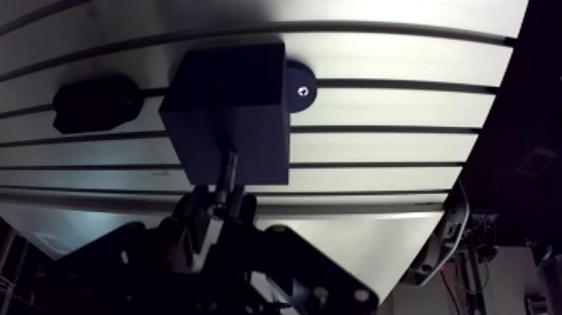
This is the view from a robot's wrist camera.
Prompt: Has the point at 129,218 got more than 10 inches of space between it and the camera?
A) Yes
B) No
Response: A

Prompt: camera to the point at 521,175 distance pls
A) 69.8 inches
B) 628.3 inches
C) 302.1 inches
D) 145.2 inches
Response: A

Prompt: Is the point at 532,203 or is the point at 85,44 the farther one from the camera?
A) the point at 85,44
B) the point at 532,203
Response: B

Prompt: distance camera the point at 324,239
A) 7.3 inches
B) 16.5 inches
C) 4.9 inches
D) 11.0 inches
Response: B

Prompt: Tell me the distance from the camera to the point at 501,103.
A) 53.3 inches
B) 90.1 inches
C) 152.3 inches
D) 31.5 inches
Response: A

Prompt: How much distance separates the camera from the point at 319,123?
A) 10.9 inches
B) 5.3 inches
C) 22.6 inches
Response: A

